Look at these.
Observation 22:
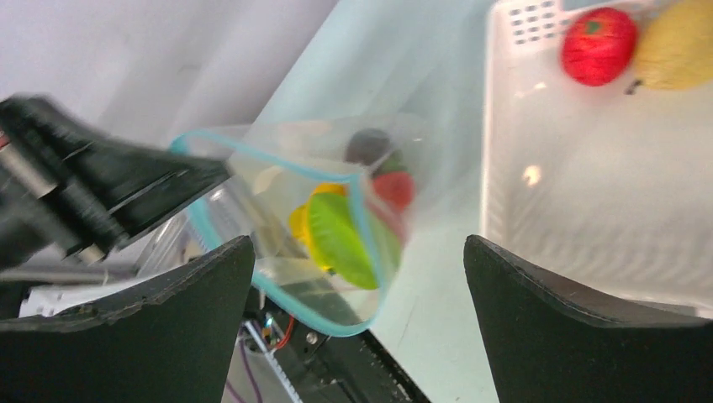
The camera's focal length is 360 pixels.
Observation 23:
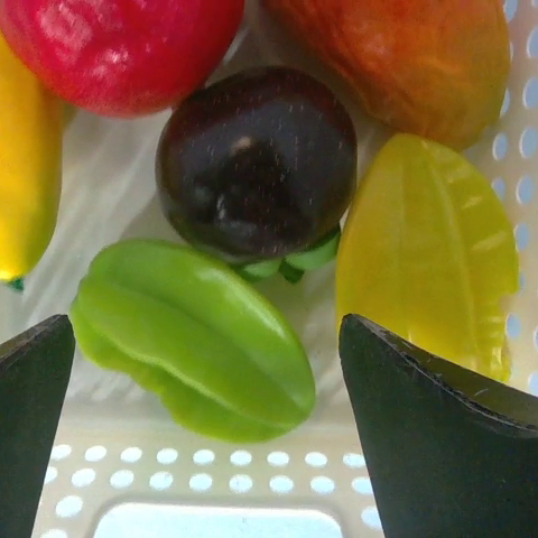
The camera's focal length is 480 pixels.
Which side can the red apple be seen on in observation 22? right
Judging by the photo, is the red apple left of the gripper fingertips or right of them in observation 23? left
